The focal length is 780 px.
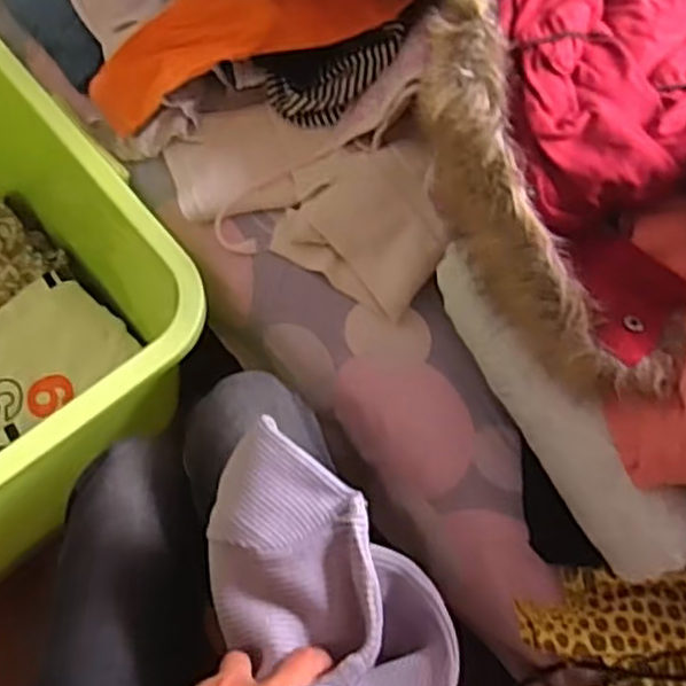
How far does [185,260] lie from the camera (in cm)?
67.5

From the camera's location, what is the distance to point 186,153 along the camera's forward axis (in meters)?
0.719

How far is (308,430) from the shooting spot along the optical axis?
23.13 inches

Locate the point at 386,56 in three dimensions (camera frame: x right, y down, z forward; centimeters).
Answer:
(3.5, -25.4, 67.2)

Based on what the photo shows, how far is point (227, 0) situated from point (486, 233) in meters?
0.319

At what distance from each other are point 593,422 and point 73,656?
0.389 metres

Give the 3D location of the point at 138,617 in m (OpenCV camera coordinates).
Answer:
(-0.147, 0.192, 0.552)

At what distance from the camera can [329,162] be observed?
2.254 feet

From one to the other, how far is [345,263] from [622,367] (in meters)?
0.255

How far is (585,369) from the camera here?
0.523 m

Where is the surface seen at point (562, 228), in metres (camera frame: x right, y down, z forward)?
(0.148, -0.081, 0.546)

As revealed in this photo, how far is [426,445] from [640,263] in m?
0.218

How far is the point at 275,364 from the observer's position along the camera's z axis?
698 mm

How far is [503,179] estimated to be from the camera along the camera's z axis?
0.538 m

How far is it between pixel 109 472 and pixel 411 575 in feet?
0.843

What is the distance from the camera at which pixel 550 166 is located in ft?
1.754

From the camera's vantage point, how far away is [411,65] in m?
0.603
